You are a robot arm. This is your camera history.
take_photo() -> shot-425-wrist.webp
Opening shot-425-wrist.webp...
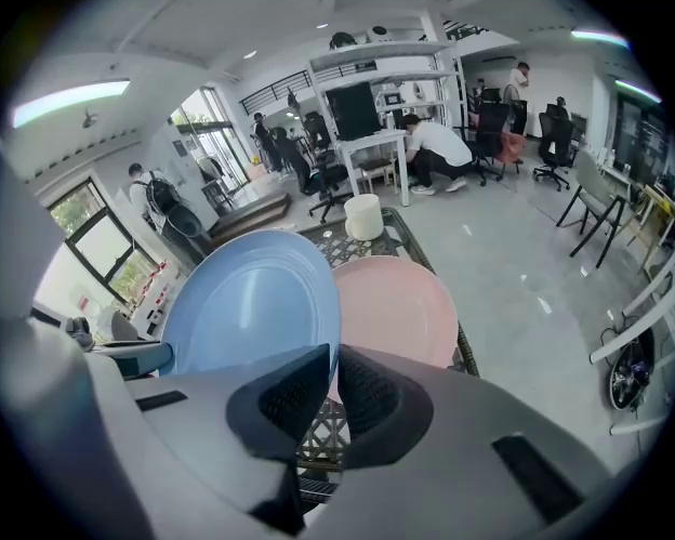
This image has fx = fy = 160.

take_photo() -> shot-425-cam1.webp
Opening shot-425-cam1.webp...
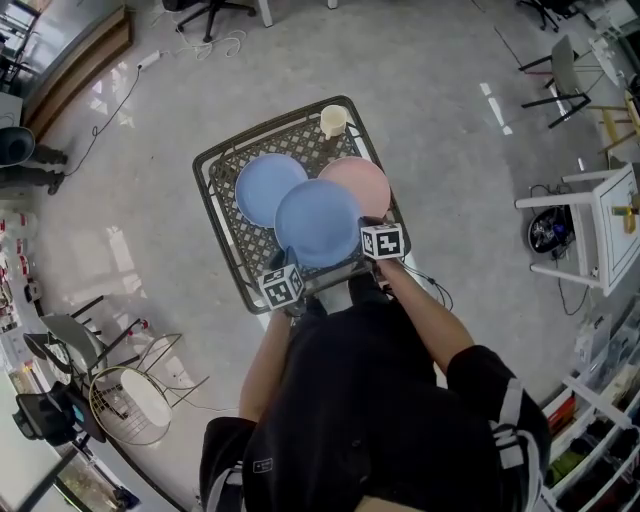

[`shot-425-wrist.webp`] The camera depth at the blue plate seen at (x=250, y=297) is 15.3 cm.
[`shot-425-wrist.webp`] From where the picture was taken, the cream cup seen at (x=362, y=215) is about 34.9 cm away.
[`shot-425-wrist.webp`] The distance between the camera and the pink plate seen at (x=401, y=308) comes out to 25.4 cm.
